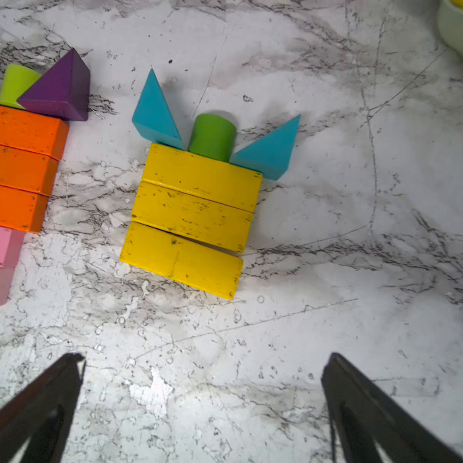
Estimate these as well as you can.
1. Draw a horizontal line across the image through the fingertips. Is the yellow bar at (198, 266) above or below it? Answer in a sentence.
In the image, the yellow bar at (198, 266) is above the fingertips.
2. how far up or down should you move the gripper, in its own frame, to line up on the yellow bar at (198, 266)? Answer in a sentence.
The up/down move of the end effector in its own frame that lines it up with the yellow bar at (198, 266) is 2.5 centimetres down.
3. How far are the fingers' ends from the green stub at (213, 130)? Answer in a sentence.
The green stub at (213, 130) sits 16.1 centimetres from the gripper's fingertips.
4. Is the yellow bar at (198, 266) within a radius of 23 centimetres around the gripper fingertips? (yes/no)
yes
